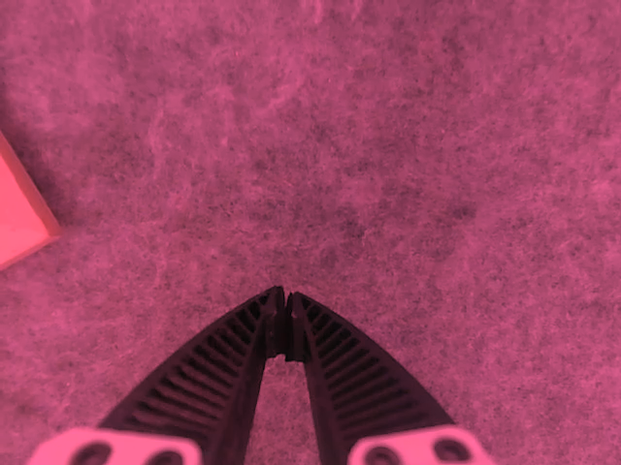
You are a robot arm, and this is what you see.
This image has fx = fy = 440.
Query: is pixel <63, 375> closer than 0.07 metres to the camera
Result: No.
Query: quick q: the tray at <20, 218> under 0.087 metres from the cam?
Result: No.
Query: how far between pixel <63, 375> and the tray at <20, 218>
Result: Approx. 0.050 metres.
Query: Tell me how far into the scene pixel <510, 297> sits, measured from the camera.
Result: Approx. 0.155 metres.
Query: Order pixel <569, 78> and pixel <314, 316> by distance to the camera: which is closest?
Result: Pixel <314, 316>.
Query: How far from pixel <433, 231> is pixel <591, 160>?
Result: Approx. 0.064 metres.
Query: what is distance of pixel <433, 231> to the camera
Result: Approx. 0.150 metres.
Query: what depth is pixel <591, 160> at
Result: Approx. 0.157 metres.
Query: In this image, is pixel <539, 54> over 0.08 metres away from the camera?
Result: Yes.
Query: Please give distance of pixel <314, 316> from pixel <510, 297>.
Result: Approx. 0.076 metres.
